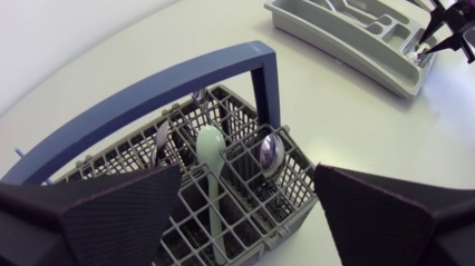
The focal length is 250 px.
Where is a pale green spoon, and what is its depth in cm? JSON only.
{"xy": [211, 146], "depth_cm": 18.6}
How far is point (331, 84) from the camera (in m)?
0.422
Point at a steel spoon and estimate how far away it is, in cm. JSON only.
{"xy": [269, 153], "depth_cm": 16.8}
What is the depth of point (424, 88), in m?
0.410
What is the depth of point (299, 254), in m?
0.244
